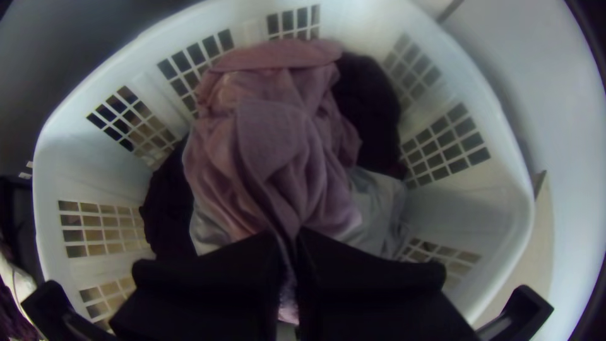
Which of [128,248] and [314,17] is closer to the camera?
[314,17]

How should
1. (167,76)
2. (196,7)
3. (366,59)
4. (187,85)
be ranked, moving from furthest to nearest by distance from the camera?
1. (366,59)
2. (187,85)
3. (167,76)
4. (196,7)

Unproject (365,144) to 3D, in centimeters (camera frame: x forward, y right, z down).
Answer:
(27.1, 10.2, -4.0)

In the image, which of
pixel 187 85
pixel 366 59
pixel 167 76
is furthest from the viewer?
pixel 366 59

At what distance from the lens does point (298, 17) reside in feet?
0.773

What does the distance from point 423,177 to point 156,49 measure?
1.381ft

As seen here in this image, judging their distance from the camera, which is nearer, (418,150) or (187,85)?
(187,85)

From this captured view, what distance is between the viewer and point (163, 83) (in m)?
0.233

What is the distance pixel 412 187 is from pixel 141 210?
0.489m

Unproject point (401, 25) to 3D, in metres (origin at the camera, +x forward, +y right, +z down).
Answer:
(0.212, 0.153, -0.200)

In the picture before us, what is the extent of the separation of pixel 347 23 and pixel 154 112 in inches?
12.40

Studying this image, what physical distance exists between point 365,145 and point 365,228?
10.8 centimetres

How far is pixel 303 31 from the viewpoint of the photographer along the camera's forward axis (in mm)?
261

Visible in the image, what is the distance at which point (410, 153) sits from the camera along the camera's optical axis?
32.5cm

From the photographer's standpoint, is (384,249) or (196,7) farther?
(384,249)

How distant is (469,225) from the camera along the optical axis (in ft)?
0.708

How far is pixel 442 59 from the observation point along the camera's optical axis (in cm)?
19.0

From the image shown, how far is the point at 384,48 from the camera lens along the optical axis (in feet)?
0.856

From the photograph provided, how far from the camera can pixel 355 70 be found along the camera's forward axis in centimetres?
28.6

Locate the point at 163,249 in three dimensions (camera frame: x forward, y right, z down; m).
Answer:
(0.297, -0.202, 0.121)

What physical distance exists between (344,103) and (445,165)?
0.576ft

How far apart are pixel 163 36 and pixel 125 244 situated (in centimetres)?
31.0

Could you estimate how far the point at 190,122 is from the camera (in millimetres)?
325
